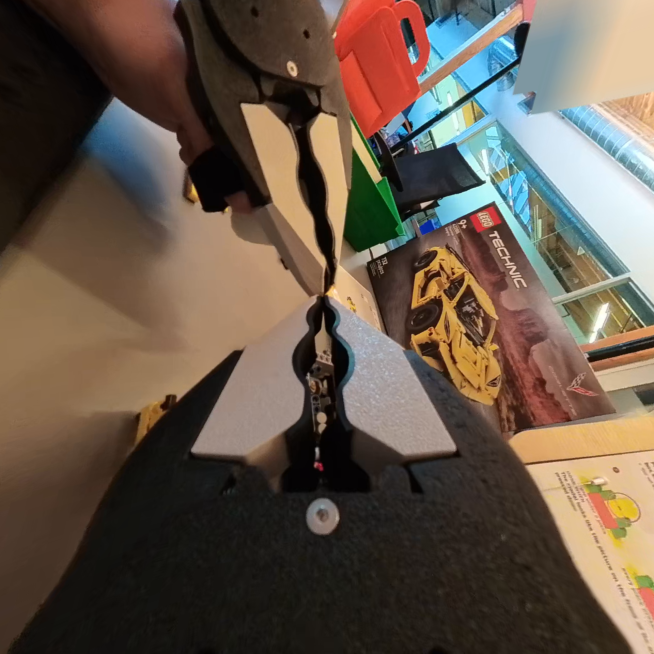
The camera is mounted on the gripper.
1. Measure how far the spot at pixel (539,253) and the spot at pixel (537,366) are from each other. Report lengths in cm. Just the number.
482.9
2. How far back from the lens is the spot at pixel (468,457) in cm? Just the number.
6.3
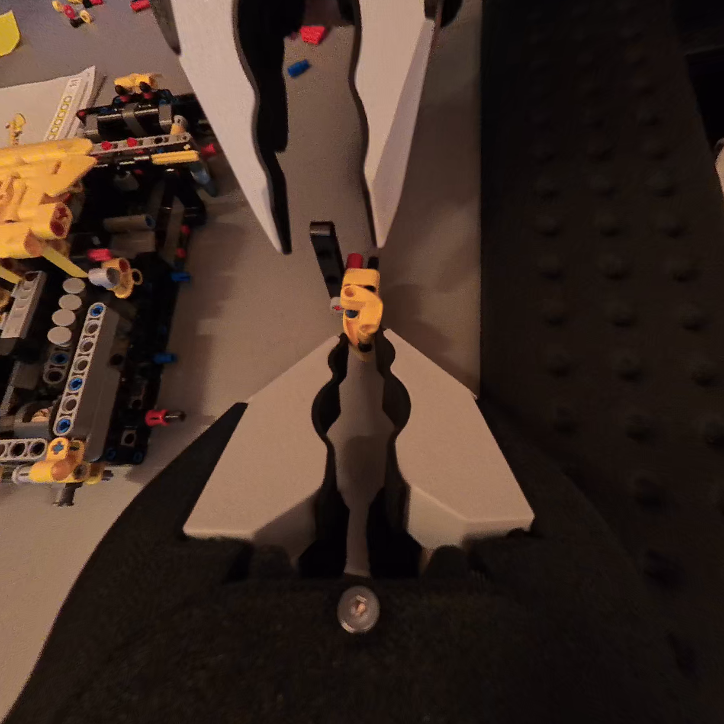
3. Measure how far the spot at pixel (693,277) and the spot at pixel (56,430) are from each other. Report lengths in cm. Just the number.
24.9
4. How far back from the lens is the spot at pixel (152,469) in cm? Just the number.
16.3
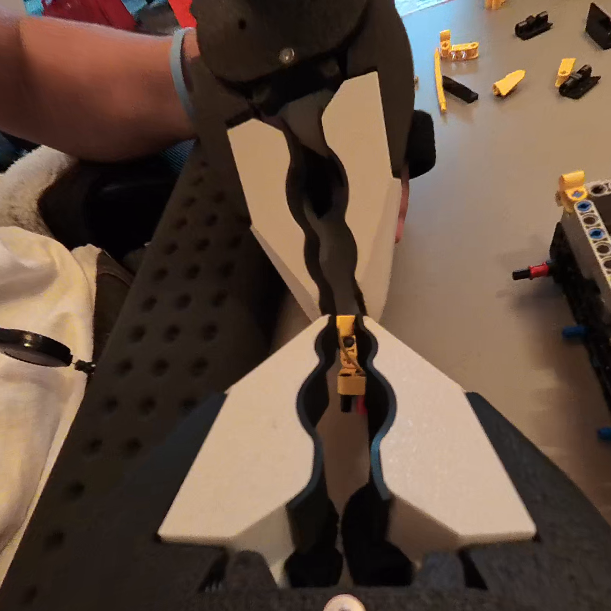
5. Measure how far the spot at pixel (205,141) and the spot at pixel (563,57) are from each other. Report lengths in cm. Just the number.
27.7
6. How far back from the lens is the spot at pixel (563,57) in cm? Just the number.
28.4
